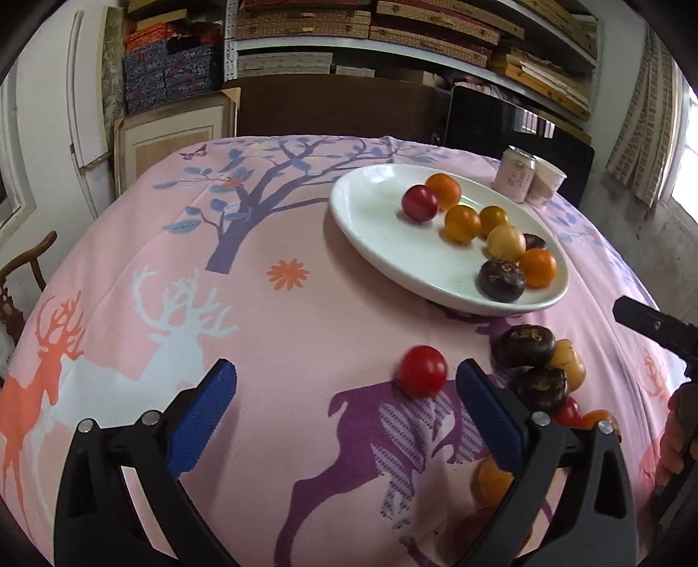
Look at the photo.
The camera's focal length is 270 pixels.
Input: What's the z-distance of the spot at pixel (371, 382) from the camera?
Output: 15.1cm.
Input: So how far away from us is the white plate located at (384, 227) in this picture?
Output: 25.4cm.
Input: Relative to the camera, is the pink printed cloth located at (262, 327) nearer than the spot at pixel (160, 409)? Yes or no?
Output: No.
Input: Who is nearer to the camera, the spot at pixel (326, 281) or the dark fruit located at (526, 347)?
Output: The dark fruit located at (526, 347).
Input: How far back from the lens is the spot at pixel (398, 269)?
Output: 16.5cm.
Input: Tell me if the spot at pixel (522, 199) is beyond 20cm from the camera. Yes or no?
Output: Yes.
